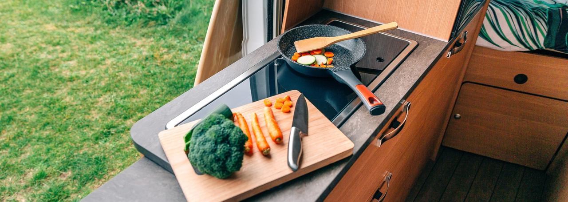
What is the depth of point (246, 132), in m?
0.786
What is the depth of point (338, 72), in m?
1.083
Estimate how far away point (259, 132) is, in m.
0.758
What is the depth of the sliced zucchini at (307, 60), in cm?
103.2
